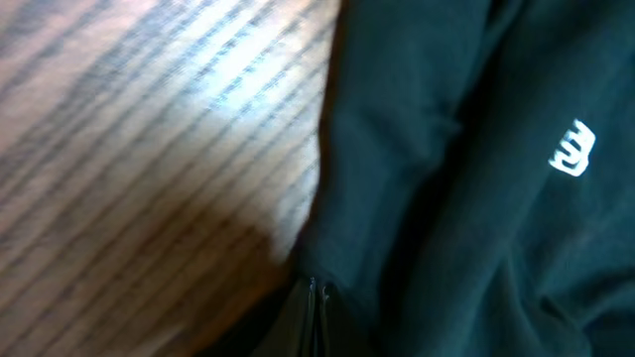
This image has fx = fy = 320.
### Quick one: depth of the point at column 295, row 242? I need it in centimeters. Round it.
The camera is 11 cm from the point at column 295, row 242.

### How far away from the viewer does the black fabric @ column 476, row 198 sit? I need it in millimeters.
Depth: 116 mm.

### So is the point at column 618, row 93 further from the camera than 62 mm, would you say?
yep

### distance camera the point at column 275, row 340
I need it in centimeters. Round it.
About 6 cm.

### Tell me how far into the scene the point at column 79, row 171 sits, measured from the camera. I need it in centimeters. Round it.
9 cm from the camera.

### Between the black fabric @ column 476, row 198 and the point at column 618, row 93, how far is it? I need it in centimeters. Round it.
I'd say 8 cm.

